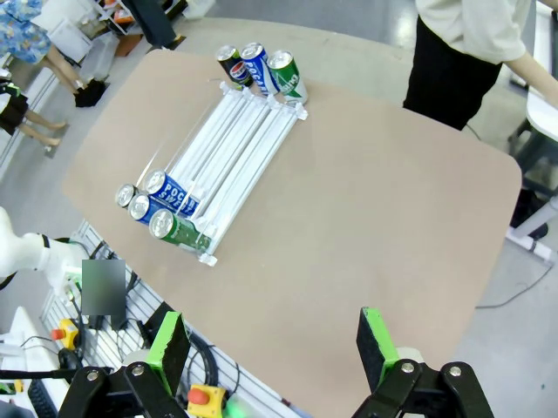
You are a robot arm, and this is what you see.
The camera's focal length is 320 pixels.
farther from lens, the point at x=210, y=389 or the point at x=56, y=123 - The point at x=56, y=123
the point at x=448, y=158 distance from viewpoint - 53.5 cm
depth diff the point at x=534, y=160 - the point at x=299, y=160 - 39.8 cm
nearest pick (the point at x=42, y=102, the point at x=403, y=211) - The point at x=403, y=211
